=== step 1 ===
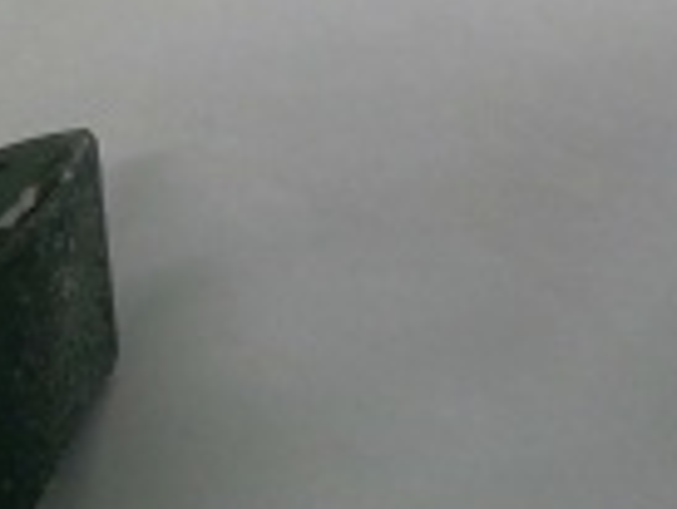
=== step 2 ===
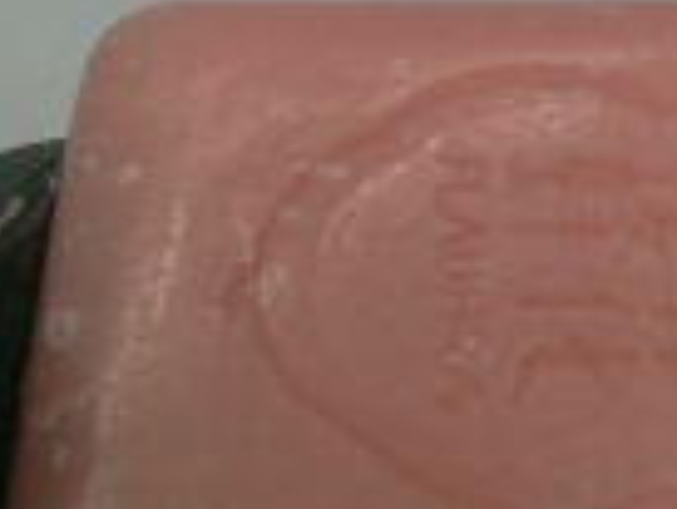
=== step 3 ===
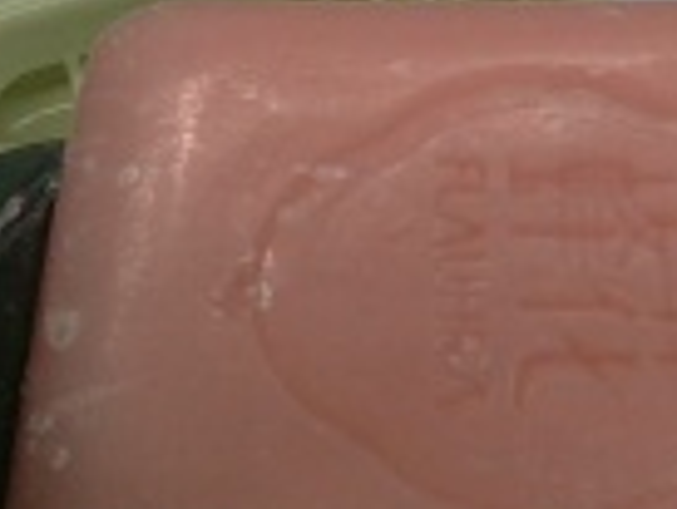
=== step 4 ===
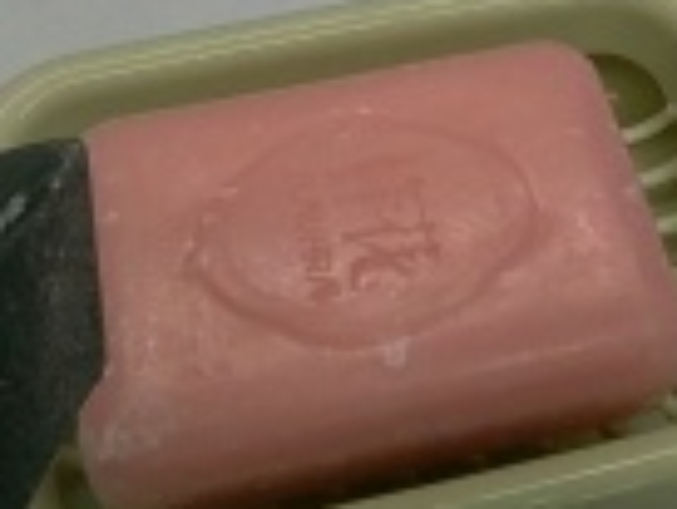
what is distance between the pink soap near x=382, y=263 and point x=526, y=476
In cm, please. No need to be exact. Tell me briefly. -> Roughly 3 cm in a straight line.
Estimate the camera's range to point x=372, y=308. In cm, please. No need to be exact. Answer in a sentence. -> It's roughly 13 cm from the lens.
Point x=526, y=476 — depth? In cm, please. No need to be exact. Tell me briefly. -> Roughly 14 cm.
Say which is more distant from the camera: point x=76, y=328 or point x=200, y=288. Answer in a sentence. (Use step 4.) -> It's point x=200, y=288.
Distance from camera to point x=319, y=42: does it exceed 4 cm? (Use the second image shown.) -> Yes.
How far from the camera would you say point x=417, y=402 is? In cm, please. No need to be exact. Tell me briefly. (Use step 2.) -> Roughly 7 cm from the viewpoint.
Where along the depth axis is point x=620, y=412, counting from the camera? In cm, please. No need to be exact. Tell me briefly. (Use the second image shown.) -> About 7 cm from the camera.
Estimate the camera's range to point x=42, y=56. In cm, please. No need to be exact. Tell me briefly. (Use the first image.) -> Somewhere near 12 cm.
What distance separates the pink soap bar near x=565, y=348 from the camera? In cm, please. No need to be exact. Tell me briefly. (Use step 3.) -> 7 cm.
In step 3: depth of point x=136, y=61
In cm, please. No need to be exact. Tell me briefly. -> Looks like 8 cm.
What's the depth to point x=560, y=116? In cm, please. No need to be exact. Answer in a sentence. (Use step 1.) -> The depth is 11 cm.
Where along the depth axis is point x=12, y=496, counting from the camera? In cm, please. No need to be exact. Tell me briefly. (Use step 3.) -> 8 cm or so.
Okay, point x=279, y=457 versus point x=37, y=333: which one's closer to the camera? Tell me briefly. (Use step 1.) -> Point x=37, y=333, I think.
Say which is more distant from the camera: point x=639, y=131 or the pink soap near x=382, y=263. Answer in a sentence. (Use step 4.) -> Point x=639, y=131 is deeper.
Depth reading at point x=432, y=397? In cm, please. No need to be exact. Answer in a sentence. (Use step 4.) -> Point x=432, y=397 sits about 13 cm away.
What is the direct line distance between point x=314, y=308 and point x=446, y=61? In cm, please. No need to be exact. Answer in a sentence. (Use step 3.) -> I get 2 cm.
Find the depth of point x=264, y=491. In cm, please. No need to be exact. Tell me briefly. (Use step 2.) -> Looks like 7 cm.
